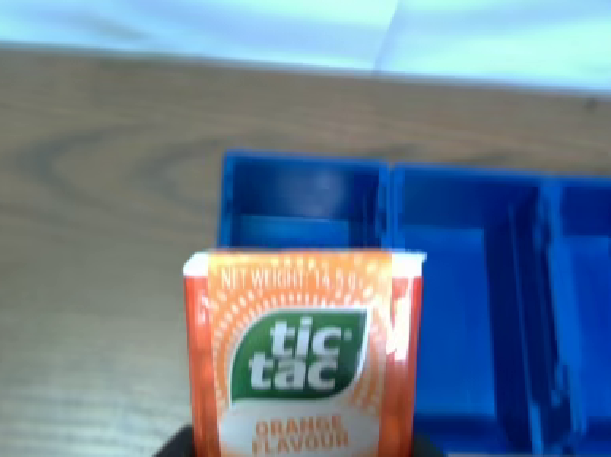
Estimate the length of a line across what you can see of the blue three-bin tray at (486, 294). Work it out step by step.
Real span ≈ 17.8 cm
Edge pixels: (475, 453), (496, 171)
Apparent span = √((496 - 475)² + (453 - 171)²) = 283 px
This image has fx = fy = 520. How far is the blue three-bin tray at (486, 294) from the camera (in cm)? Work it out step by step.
Distance = focal length · real span / apparent span = 520 · 17.8 / 283 = 32.7 cm
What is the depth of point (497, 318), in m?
0.366
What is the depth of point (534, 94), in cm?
45.0
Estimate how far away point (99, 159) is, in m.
0.386
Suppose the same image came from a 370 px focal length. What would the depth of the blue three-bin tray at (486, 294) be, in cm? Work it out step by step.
Distance = focal length · real span / apparent span = 370 · 17.8 / 283 = 23.3 cm
